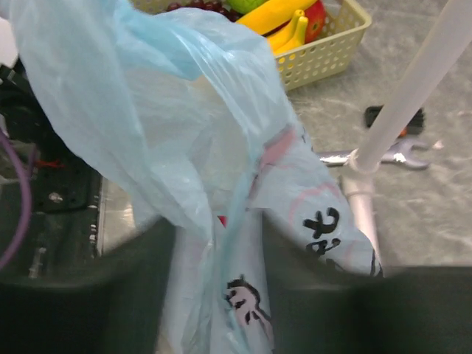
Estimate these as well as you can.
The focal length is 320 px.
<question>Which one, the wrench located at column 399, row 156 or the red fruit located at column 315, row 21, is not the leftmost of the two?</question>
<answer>the wrench</answer>
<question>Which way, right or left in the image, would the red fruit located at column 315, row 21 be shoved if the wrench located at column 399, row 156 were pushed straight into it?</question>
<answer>left</answer>
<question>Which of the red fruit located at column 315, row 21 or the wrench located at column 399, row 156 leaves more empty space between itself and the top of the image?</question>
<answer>the wrench</answer>
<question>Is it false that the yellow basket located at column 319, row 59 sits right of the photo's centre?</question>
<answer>no</answer>
